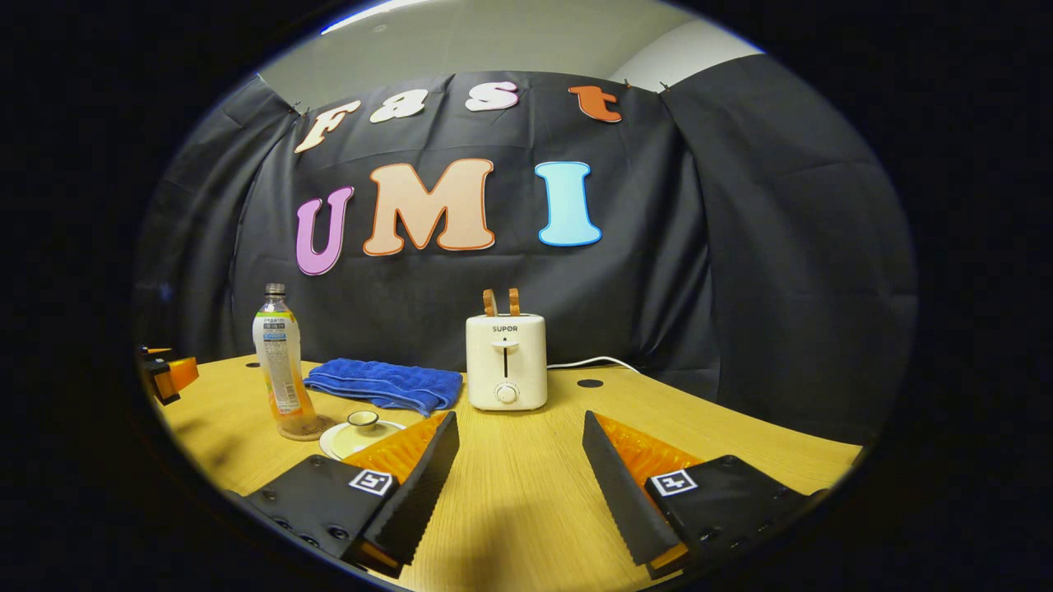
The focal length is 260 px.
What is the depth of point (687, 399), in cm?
38.2
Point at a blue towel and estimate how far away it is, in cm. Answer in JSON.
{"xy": [396, 387], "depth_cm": 41.3}
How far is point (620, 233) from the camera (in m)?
0.68
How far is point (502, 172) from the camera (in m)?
0.69
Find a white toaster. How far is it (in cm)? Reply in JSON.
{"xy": [503, 338], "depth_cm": 39.2}
